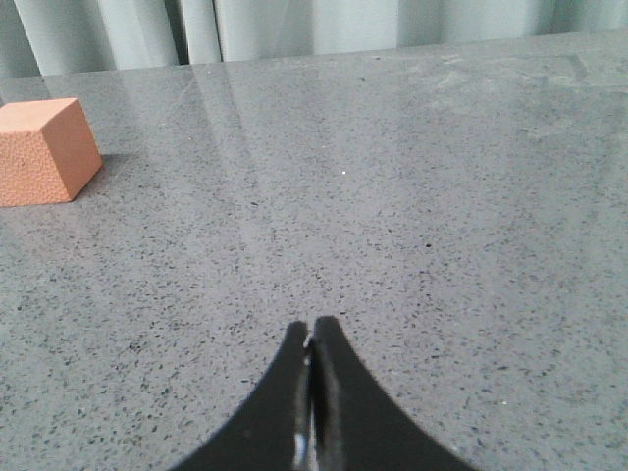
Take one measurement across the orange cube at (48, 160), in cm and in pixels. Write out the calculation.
Actual size ~ 8.2 cm
Opposite edges: (44, 100), (52, 202)
Size in pixels = sqrt((52 - 44)**2 + (202 - 100)**2) = 102 px
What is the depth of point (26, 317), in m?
0.266
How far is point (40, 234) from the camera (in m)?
0.334
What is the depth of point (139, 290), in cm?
27.5
